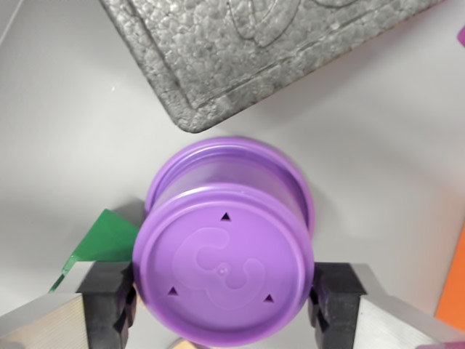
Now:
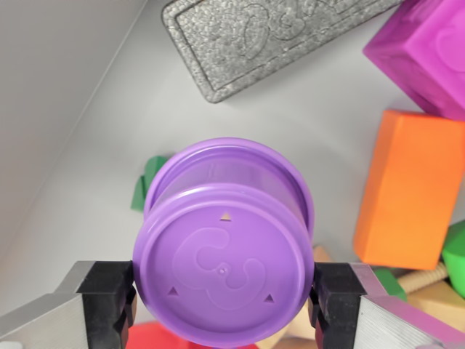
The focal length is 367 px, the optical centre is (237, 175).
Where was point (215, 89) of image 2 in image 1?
[195, 106]
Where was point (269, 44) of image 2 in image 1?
[301, 16]
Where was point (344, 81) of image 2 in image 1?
[425, 86]
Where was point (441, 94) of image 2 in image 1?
out of view
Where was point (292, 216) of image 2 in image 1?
moved
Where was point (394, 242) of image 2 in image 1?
out of view
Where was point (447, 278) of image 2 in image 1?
out of view
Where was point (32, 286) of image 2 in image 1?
out of view
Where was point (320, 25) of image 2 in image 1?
out of view
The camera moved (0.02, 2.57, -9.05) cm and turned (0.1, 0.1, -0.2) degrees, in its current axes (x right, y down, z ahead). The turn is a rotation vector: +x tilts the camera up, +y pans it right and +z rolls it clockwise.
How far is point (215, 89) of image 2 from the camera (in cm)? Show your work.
In image 1: (195, 106)
Lens distortion: small
Corrected for the turn = (195, 106) rotated by (-0.1, -0.1, 0.2) degrees = (195, 107)
Parallax in x = 195 - 215 = -20 px
Pixels from centre = 195 - 237 = -42 px
Depth = (focal length * move right - pixels from centre * move ahead) / parallax = (367 * 0.02 - (-42) * (-9.05)) / (-20) = (7.34 - 380.1) / (-20) = -372.76 / (-20) = 18.6 cm
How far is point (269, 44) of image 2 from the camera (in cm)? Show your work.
In image 1: (301, 16)
Lens distortion: small
Corrected for the turn = (301, 16) rotated by (-0.1, -0.1, 0.2) degrees = (301, 17)
Parallax in x = 301 - 269 = 32 px
Pixels from centre = 301 - 237 = 64 px
Depth = (focal length * move right - pixels from centre * move ahead) / parallax = (367 * 0.02 - 64 * (-9.05)) / 32 = (7.34 - (-579.2)) / 32 = 586.54 / 32 = 18.3 cm
